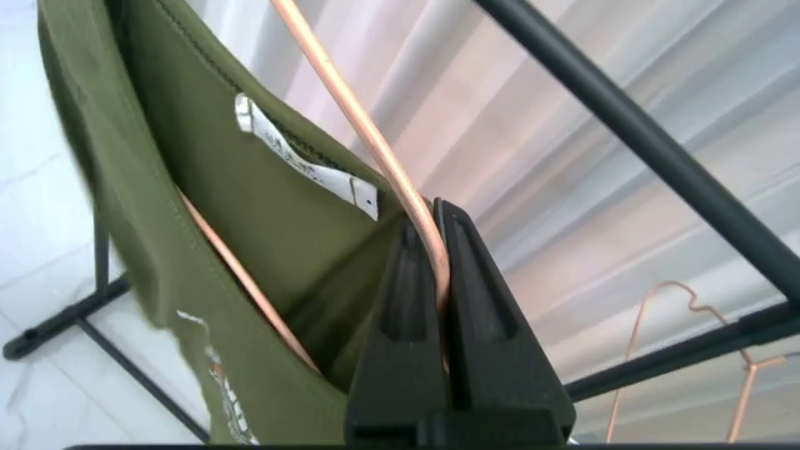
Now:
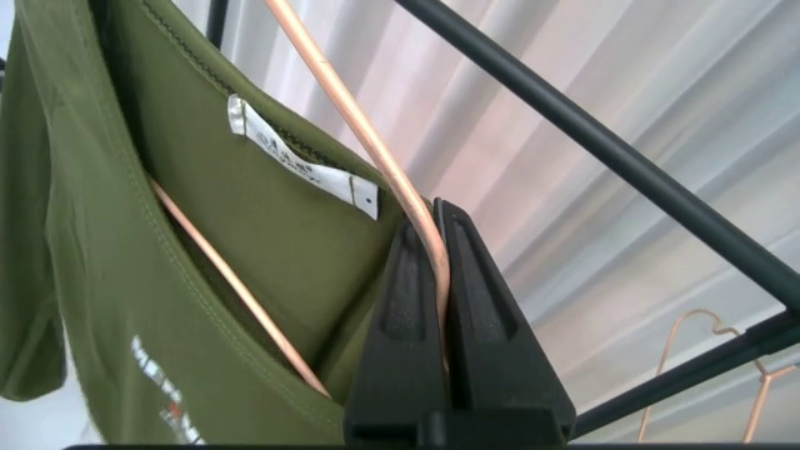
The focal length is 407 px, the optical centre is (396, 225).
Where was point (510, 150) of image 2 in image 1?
[482, 98]
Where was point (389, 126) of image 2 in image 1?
[351, 65]
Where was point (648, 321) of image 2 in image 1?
[607, 276]
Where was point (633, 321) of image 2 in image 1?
[592, 276]
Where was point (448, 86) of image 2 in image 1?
[417, 23]
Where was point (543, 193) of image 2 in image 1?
[513, 145]
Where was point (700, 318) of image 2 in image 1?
[656, 273]
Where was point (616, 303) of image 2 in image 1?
[579, 258]
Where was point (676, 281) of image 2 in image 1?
[638, 239]
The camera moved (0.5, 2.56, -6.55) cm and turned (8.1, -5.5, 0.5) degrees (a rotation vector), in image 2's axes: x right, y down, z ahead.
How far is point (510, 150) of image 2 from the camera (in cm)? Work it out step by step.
In image 1: (482, 98)
Lens distortion: small
Corrected for the turn = (482, 98) rotated by (-8.1, 5.5, -0.5) degrees = (519, 156)
Disparity in x = 519 − 510 = 9 px, too small to triangulate
Depth by eye ≈ 114.3 cm
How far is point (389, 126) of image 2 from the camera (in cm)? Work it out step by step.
In image 1: (351, 65)
Lens distortion: small
Corrected for the turn = (351, 65) rotated by (-8.1, 5.5, -0.5) degrees = (390, 129)
Disparity in y = 129 − 126 = 3 px, too small to triangulate
Depth by eye ≈ 134.2 cm
